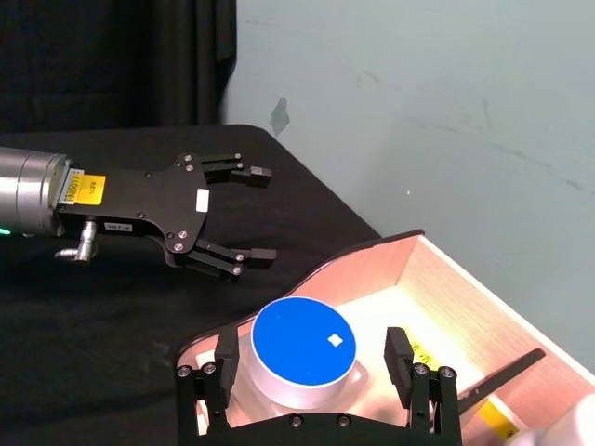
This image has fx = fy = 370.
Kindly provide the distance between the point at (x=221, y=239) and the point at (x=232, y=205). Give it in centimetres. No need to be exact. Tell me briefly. Roughly 8 cm.
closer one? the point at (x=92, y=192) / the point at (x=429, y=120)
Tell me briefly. The point at (x=92, y=192) is closer to the camera.
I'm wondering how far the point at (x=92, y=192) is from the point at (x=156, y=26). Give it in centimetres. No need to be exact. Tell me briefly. roughly 66 cm
